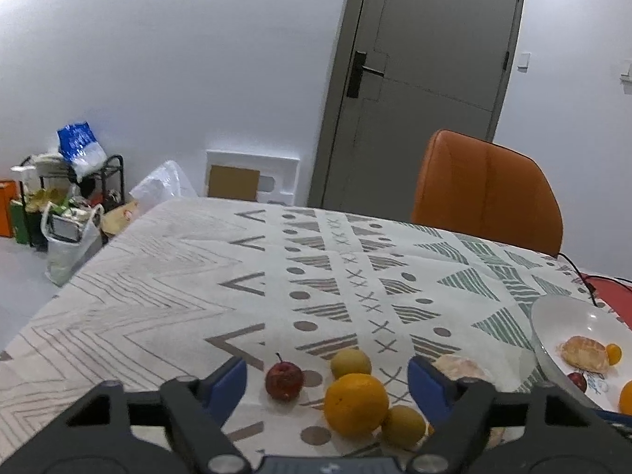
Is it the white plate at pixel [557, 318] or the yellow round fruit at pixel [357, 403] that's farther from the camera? the white plate
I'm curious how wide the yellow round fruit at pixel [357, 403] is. about 1.5 inches
